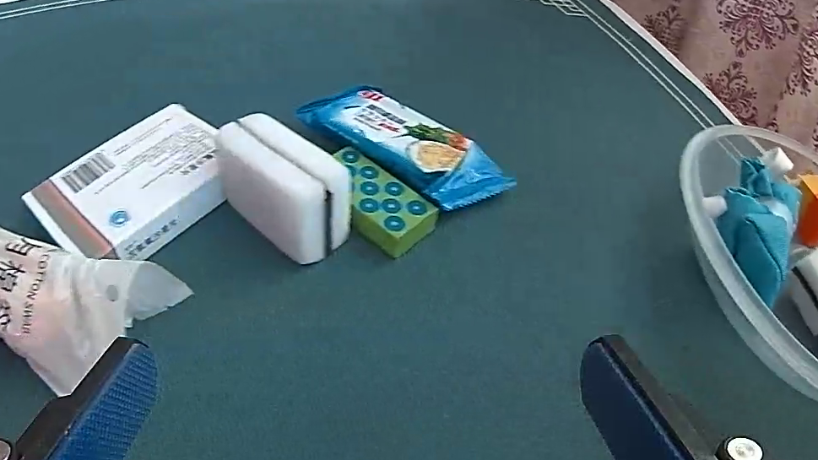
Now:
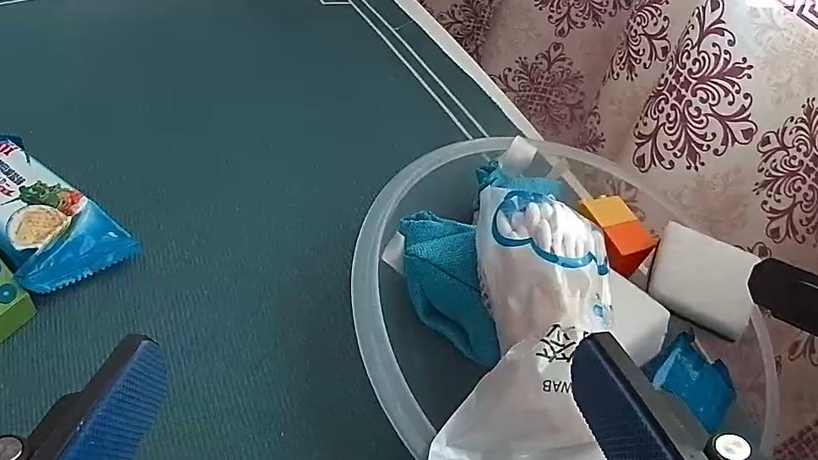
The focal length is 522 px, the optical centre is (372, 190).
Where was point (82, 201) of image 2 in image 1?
[466, 141]
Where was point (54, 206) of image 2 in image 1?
[444, 142]
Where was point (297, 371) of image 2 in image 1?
[643, 279]
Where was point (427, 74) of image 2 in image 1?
[663, 78]
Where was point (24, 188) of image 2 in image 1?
[409, 127]
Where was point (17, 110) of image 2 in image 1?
[344, 72]
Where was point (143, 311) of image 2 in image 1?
[524, 231]
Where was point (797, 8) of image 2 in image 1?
out of view
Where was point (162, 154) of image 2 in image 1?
[495, 118]
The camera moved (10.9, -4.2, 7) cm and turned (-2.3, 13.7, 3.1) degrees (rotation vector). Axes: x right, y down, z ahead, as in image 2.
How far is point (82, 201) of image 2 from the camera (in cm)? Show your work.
Match in image 1: (466, 141)
Lens distortion: too large to triangulate
Estimated depth ≈ 20.3 cm
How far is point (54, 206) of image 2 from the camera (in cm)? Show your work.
Match in image 1: (444, 142)
Lens distortion: too large to triangulate
Estimated depth ≈ 19.6 cm
